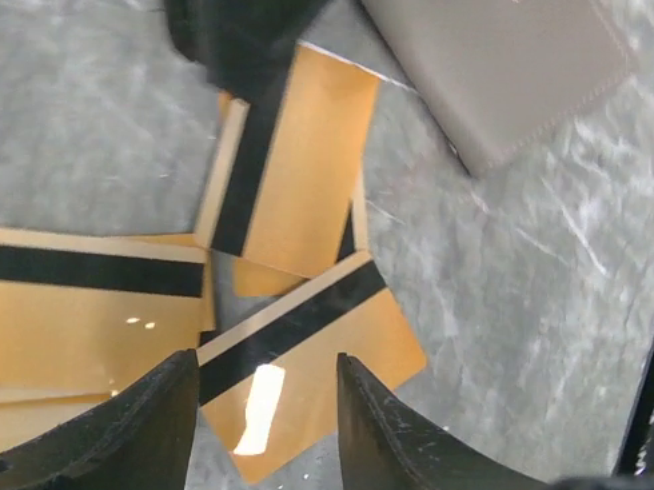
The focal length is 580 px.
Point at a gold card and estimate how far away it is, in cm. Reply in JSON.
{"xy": [268, 383], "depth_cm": 21.5}
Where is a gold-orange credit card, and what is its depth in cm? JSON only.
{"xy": [76, 309], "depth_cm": 20.0}
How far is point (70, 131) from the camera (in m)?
0.208
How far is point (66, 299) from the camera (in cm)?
19.9
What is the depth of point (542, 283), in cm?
24.2
